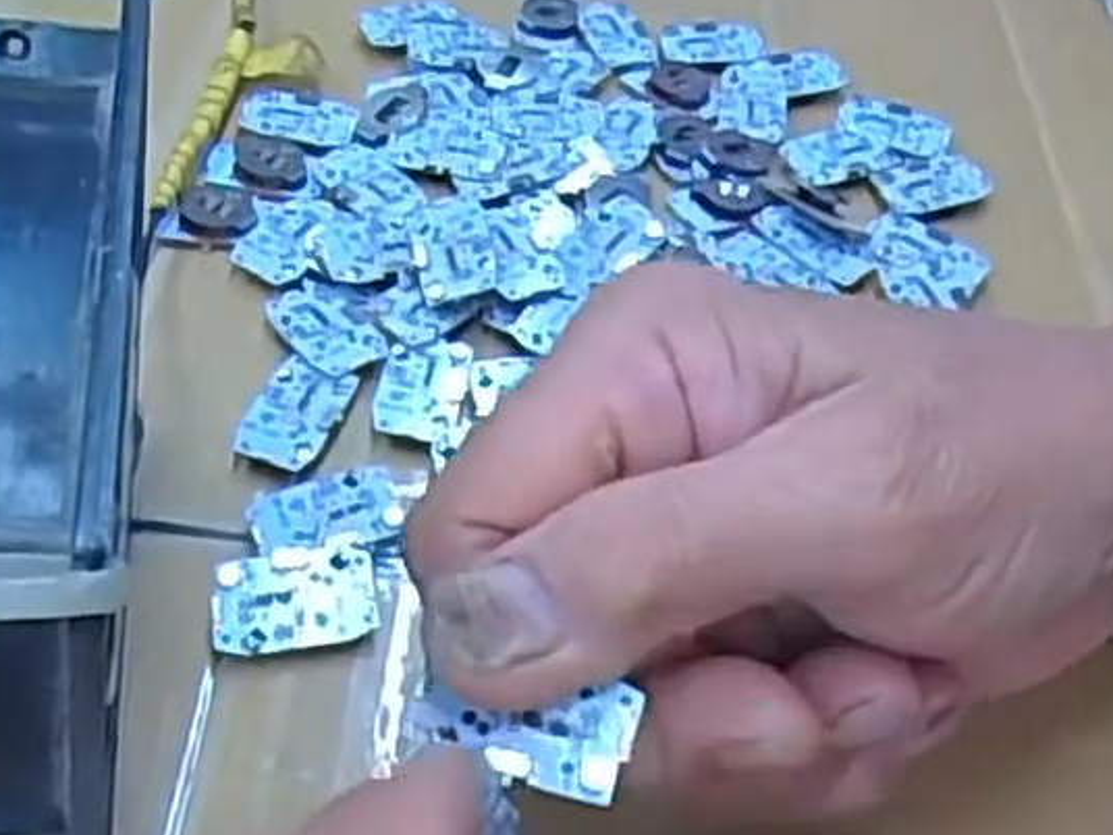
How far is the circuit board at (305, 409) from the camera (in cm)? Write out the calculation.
Endpoints: (317, 368), (266, 469)
Actual span ~ 2.4 cm
Span in pixels = sqrt((317 - 266)**2 + (469 - 368)**2) = 113 px
Focal length ~ 1390 px
Depth = focal length * actual span / span in pixels = 1390 * 2.4 / 113 = 29.5 cm
